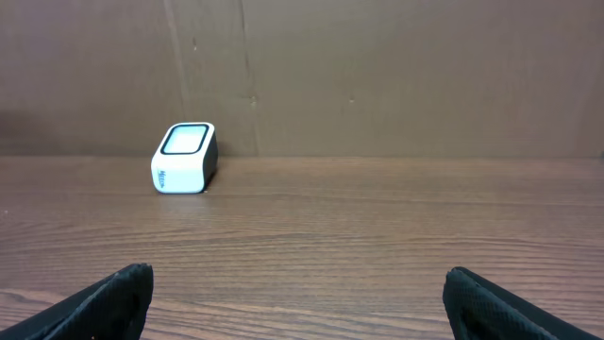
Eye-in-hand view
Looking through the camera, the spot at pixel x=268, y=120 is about 616 millimetres away.
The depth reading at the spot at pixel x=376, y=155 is 616 millimetres.
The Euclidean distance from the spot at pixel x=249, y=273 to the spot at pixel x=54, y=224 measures 330 millimetres.
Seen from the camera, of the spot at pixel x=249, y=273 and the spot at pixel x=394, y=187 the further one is the spot at pixel x=394, y=187.
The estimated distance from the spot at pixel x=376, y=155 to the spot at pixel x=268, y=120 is 227 millimetres.
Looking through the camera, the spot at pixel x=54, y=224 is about 453 millimetres away.
